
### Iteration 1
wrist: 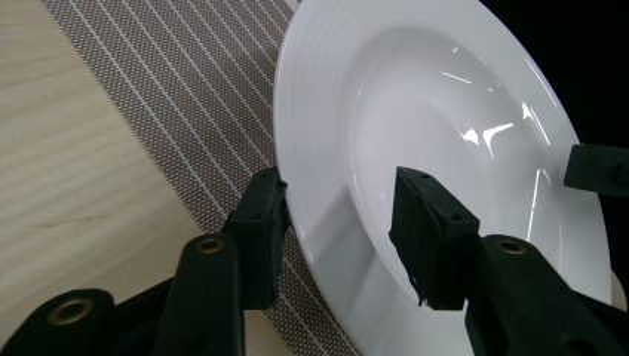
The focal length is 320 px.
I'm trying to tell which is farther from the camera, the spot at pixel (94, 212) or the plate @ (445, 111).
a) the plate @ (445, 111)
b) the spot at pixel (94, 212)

a) the plate @ (445, 111)

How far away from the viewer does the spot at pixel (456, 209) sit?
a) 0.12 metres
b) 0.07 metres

b) 0.07 metres

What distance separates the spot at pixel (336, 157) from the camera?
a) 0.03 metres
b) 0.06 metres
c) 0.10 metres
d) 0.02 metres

c) 0.10 metres

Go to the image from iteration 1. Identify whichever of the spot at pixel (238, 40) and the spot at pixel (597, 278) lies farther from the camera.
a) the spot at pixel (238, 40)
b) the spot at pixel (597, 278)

a) the spot at pixel (238, 40)


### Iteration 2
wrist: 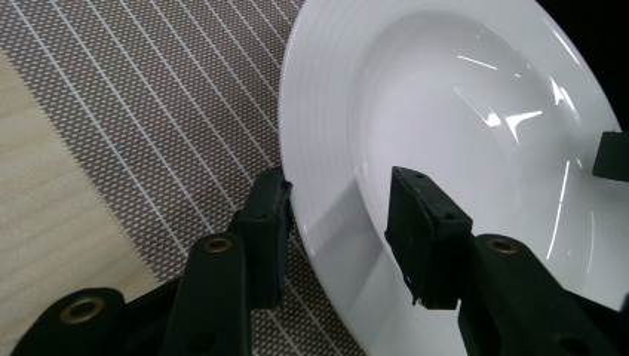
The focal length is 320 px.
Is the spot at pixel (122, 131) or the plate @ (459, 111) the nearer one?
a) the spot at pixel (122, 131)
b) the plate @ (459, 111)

a) the spot at pixel (122, 131)

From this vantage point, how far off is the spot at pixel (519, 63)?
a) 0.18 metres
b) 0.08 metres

a) 0.18 metres

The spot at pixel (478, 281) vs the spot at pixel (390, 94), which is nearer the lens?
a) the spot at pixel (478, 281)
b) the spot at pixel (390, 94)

a) the spot at pixel (478, 281)

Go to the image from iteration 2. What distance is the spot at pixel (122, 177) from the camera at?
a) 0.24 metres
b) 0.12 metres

b) 0.12 metres

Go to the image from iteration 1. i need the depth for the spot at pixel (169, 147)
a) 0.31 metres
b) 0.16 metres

b) 0.16 metres

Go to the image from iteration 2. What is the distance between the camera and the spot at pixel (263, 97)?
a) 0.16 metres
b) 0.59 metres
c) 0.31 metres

a) 0.16 metres

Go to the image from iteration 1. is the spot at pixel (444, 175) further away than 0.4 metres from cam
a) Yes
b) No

b) No

